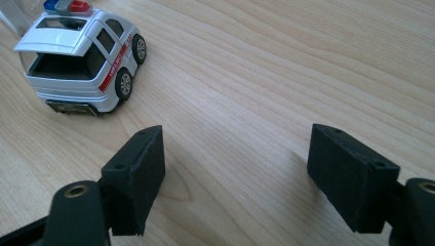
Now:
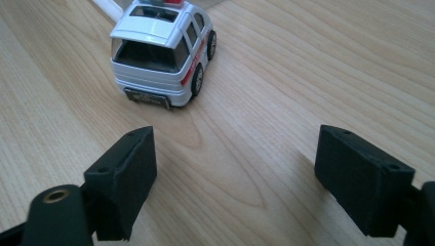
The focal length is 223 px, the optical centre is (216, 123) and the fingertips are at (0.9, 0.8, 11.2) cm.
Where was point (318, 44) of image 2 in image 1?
[247, 38]
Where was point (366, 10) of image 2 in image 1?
[293, 2]
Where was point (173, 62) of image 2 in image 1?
[87, 69]
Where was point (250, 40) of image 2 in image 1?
[181, 41]
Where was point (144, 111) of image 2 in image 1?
[74, 121]
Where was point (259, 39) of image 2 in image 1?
[190, 39]
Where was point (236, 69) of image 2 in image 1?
[167, 70]
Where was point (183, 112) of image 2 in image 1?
[113, 117]
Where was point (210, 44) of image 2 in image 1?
[137, 48]
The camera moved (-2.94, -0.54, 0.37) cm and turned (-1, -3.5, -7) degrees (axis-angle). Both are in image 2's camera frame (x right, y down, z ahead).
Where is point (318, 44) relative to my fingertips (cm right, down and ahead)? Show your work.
In image 1: (247, 38)
Lens distortion: small
Without the rotation = (247, 38) rotated by (1, 3.5, 7) degrees = (272, 38)
Shift in x = 272 − 318 = -46 px
Pixels from centre = 272 − 216 = 56 px
Depth = (focal length × move right − pixels from centre × move ahead) / shift = (223 × (-2.94) − 56 × 0.37) / (-46) = (-655.62 − 20.72) / (-46) = -676.34 / (-46) = 14.7 cm
Right of the camera = (x − centre x) × depth / focal length = (318 − 216) × 14.7 / 223 = 6.7 cm
Down from the camera = (y − centre y) × depth / focal length = (44 − 123) × 14.7 / 223 = -5.2 cm
Offset = (right, down, depth) − fingertips = (6.7, -5.2, 14.7) − (0.9, 0.8, 11.2) = (5.8, -6.0, 3.5) cm
Between the fingers? no
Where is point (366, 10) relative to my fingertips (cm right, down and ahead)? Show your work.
In image 1: (293, 2)
Lens distortion: small
Without the rotation = (293, 2) rotated by (1, 3.5, 7) degrees = (324, 5)
Shift in x = 324 − 366 = -42 px
Pixels from centre = 324 − 216 = 108 px
Depth = (focal length × move right − pixels from centre × move ahead) / shift = (223 × (-2.94) − 108 × 0.37) / (-42) = (-655.62 − 39.96) / (-42) = -695.58 / (-42) = 16.6 cm
Right of the camera ≈ 11.3 cm
Down from the camera ≈ -8.5 cm
Offset = (right, down, depth) − fingertips = (11.3, -8.5, 16.6) − (0.9, 0.8, 11.2) = (10.4, -9.3, 5.4) cm
Between the fingers? no
